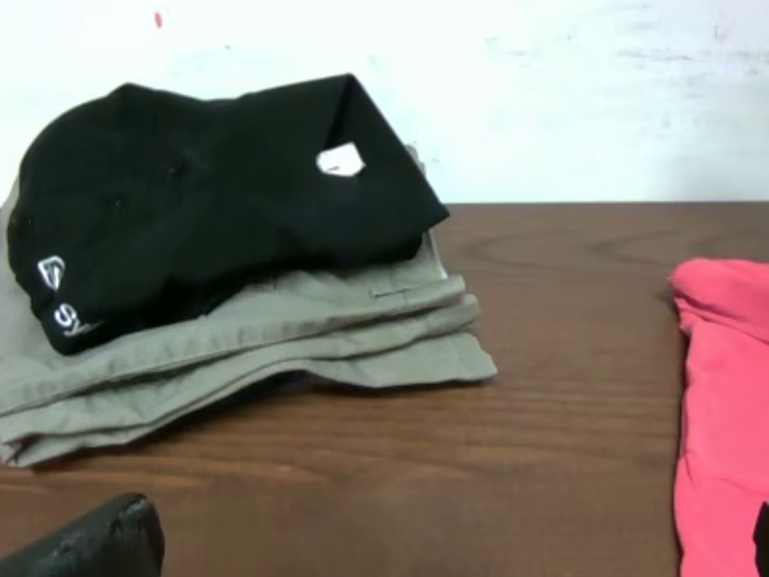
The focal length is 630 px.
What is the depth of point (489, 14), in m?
0.53
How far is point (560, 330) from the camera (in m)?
0.43
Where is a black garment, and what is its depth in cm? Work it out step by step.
Pixel: (179, 200)
Endpoints: (8, 245), (394, 135)
Apparent size = √((394 - 8)² + (245 - 135)²) = 401 px
Real size ≈ 22.8 cm
Depth = focal length · real size / apparent size = 630 · 22.8 / 401 = 35.8 cm
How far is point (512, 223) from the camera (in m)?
0.58
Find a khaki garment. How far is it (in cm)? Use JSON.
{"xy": [355, 328], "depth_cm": 35.4}
